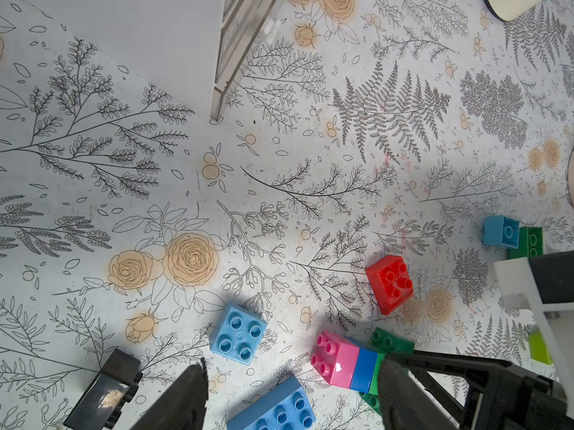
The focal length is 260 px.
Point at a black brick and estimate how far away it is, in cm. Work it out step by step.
Location: (105, 393)
Edge pixels: (89, 384), (122, 406)
Size in pixels = sqrt((122 - 89)**2 + (406 - 384)**2) = 40 px
Actual size ~ 2.2 cm
Depth = focal length * actual size / size in pixels = 260 * 2.2 / 40 = 14.3 cm
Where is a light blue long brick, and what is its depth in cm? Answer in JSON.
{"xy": [271, 416], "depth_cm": 19.7}
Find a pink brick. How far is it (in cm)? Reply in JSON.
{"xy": [333, 360], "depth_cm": 20.5}
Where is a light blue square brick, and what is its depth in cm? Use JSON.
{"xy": [239, 335], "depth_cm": 18.9}
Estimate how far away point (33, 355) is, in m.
0.163
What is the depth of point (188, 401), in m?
0.078
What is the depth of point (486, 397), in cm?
15.8
